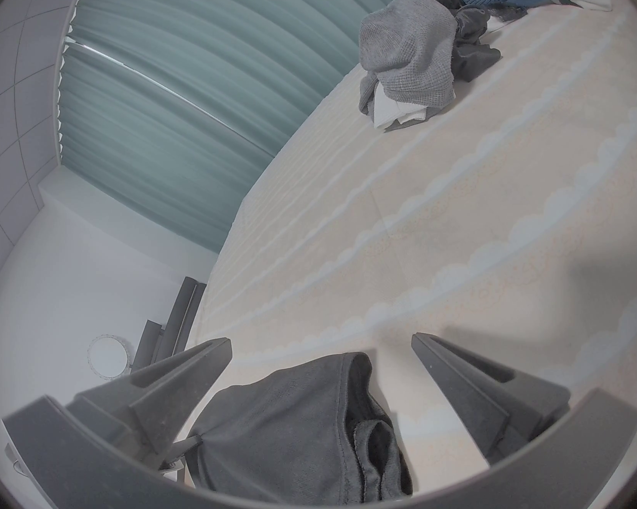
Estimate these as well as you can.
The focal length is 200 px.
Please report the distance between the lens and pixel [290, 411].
141 mm
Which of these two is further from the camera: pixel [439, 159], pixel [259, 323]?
pixel [259, 323]
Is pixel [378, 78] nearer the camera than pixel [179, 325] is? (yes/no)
yes
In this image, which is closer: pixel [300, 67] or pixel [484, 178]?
pixel [484, 178]
